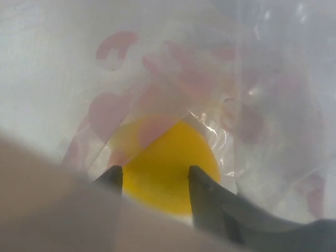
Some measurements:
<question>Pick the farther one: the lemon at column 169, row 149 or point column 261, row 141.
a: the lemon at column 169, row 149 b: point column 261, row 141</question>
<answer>b</answer>
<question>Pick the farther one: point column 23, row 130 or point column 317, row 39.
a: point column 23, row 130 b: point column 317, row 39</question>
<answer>a</answer>
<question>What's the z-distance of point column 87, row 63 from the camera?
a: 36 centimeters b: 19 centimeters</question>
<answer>b</answer>
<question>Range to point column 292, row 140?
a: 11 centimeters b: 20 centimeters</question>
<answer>b</answer>
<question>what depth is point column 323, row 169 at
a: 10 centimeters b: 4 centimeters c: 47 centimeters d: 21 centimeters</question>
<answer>d</answer>
